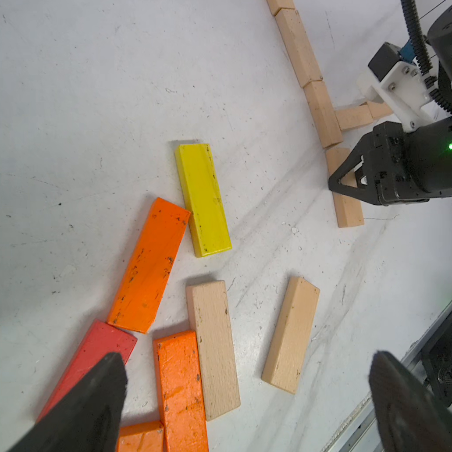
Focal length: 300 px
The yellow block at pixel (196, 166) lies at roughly 25 cm from the camera.
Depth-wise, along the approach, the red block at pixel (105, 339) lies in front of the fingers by 7 cm.
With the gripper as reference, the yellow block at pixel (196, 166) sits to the left.
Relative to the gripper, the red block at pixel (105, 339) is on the left.
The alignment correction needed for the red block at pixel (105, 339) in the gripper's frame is 9 cm left and 7 cm down.
